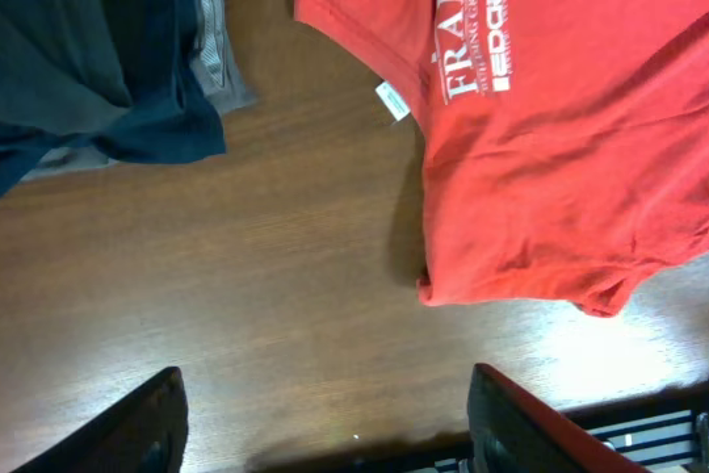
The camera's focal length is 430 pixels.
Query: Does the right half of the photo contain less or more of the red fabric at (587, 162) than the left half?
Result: more
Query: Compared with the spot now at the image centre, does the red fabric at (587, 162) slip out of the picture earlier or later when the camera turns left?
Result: earlier
